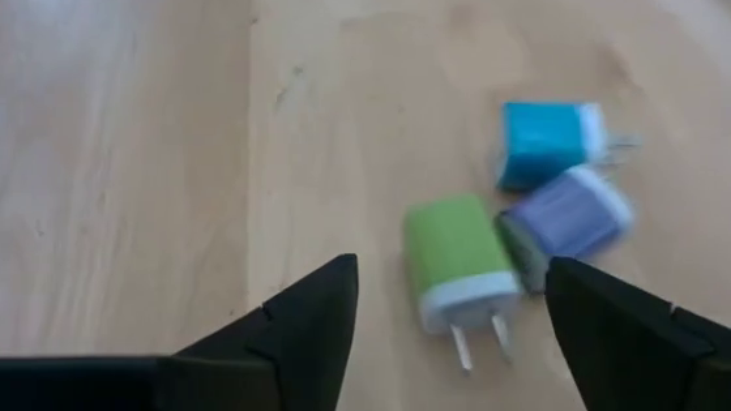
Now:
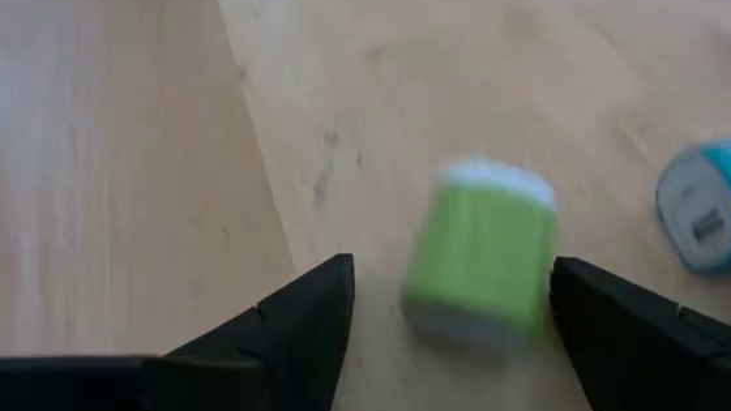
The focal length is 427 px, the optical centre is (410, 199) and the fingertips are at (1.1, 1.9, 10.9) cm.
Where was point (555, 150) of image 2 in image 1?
[446, 105]
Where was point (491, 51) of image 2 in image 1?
[429, 35]
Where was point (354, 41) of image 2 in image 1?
[336, 14]
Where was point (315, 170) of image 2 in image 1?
[280, 86]
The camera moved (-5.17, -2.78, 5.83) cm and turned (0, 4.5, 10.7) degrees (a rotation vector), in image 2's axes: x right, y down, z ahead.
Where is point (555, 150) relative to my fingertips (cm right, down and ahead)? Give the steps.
Match in image 1: (446, 105)
Lens distortion: small
Corrected for the turn = (446, 105) rotated by (0, -4.5, -10.7) degrees = (395, 103)
Parallax in x = 395 - 555 = -160 px
Pixels from centre = 395 - 410 = -15 px
Depth = (focal length * move right - pixels from centre * move ahead) / parallax = (427 * (-5.17) - (-15) * 5.83) / (-160) = (-2207.59 - (-87.45)) / (-160) = -2120.14 / (-160) = 13.3 cm
Right of the camera = (x - centre x) * depth / focal length = (555 - 410) * 13.3 / 427 = 4.5 cm
Down from the camera = (y - centre y) * depth / focal length = (150 - 199) * 13.3 / 427 = -1.5 cm
Offset = (right, down, depth) - fingertips = (4.5, -1.5, 13.3) - (1.1, 1.9, 10.9) = (3.4, -3.4, 2.4) cm
If I closed now, would that point be between the fingertips? no
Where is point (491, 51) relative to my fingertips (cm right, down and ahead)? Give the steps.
Match in image 1: (429, 35)
Lens distortion: small
Corrected for the turn = (429, 35) rotated by (0, -4.5, -10.7) degrees = (365, 37)
Parallax in x = 365 - 491 = -126 px
Pixels from centre = 365 - 410 = -45 px
Depth = (focal length * move right - pixels from centre * move ahead) / parallax = (427 * (-5.17) - (-45) * 5.83) / (-126) = (-2207.59 - (-262.35)) / (-126) = -1945.24 / (-126) = 15.4 cm
Right of the camera = (x - centre x) * depth / focal length = (491 - 410) * 15.4 / 427 = 2.9 cm
Down from the camera = (y - centre y) * depth / focal length = (51 - 199) * 15.4 / 427 = -5.3 cm
Offset = (right, down, depth) - fingertips = (2.9, -5.3, 15.4) - (1.1, 1.9, 10.9) = (1.8, -7.2, 4.5) cm
If I closed now, would that point be between the fingertips? no
